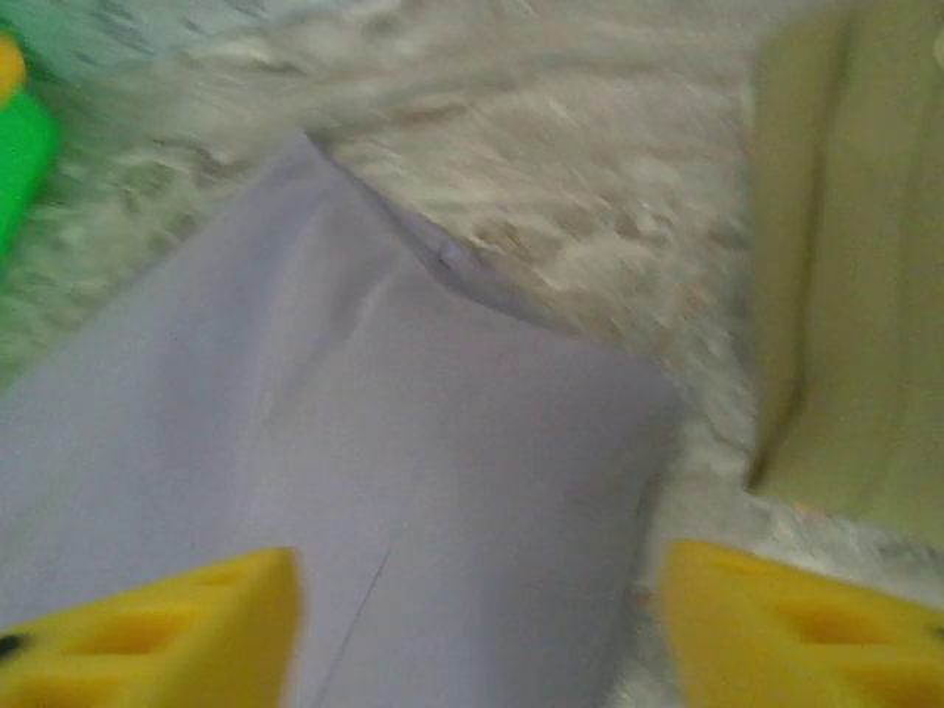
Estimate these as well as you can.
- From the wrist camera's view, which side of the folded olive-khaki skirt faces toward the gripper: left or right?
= left
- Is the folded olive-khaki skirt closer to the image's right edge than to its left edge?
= yes
